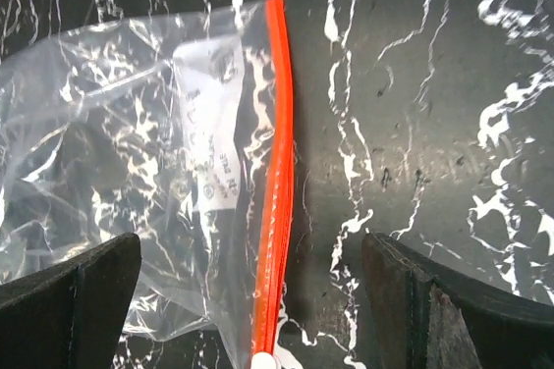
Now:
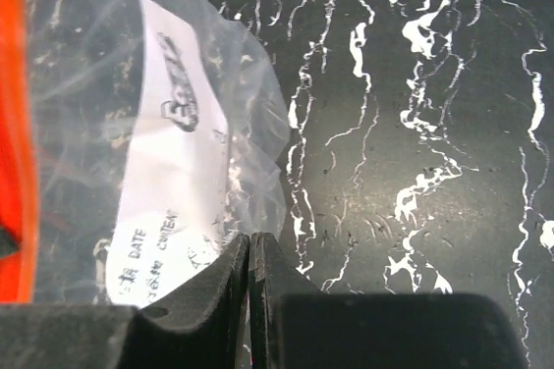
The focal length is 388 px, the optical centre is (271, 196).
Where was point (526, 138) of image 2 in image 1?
out of view
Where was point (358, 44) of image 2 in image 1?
out of view
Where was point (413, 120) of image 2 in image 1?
[497, 12]
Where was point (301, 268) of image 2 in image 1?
[357, 219]
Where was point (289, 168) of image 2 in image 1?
[332, 93]
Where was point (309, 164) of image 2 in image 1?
[358, 85]
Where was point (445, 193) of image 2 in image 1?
[548, 106]
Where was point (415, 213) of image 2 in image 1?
[507, 136]
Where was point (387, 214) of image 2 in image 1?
[468, 141]
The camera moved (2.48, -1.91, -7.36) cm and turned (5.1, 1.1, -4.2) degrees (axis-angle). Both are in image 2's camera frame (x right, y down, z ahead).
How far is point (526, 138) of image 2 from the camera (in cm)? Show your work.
Same point in image 1: out of view, so can't triangulate
Estimated depth ≈ 30.3 cm
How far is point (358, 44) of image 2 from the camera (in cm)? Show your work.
Same point in image 1: out of view, so can't triangulate
Estimated depth ≈ 34.8 cm
